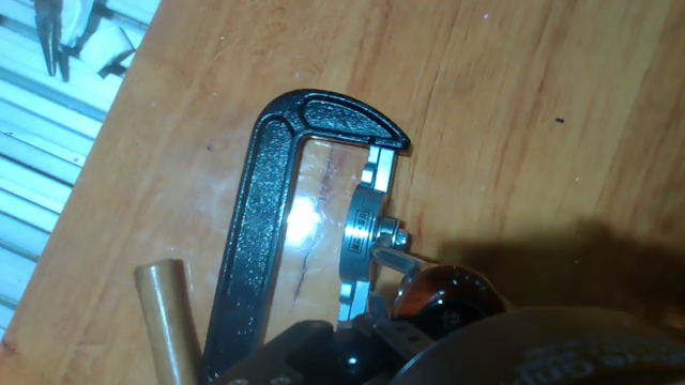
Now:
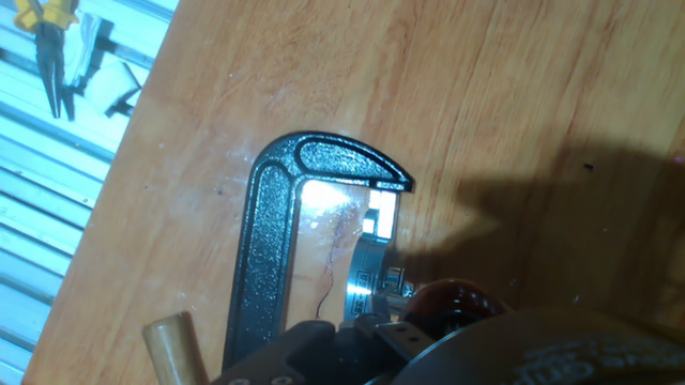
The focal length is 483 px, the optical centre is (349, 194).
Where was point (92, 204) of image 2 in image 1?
[82, 162]
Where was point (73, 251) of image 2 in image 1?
[61, 208]
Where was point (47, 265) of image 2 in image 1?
[34, 222]
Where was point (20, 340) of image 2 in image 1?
[2, 300]
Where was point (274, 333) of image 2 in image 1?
[266, 281]
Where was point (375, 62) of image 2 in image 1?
[358, 26]
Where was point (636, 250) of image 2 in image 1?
[609, 198]
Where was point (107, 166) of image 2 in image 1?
[99, 124]
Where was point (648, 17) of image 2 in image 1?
out of view
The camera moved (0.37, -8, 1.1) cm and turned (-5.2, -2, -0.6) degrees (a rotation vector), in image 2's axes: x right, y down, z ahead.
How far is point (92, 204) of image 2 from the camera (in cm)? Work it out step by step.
Match in image 1: (82, 162)
Lens distortion: small
Without the rotation = (82, 162) rotated by (5.2, 2, 0.6) degrees = (102, 116)
Parallax in y = 116 - 204 = -88 px
Pixels from centre = 116 - 194 = -78 px
Depth = (focal length * move down - pixels from centre * move ahead) / parallax = (483 * (-8) - (-78) * 1.1) / (-88) = (-3864 - (-85.8)) / (-88) = -3778.2 / (-88) = 42.9 cm
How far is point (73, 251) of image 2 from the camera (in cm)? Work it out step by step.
Match in image 1: (61, 208)
Lens distortion: small
Without the rotation = (61, 208) rotated by (5.2, 2, 0.6) degrees = (83, 161)
Parallax in y = 161 - 251 = -90 px
Pixels from centre = 161 - 194 = -33 px
Depth = (focal length * move down - pixels from centre * move ahead) / parallax = (483 * (-8) - (-33) * 1.1) / (-90) = (-3864 - (-36.3)) / (-90) = -3827.7 / (-90) = 42.5 cm
